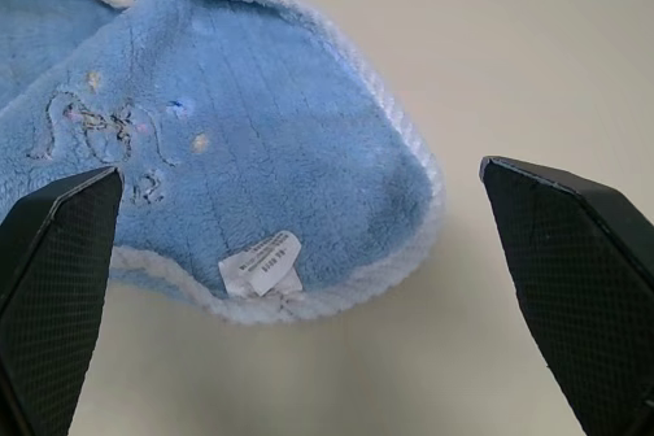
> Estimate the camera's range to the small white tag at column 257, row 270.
Around 15.0 centimeters
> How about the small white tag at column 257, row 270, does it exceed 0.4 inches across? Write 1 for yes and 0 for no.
1
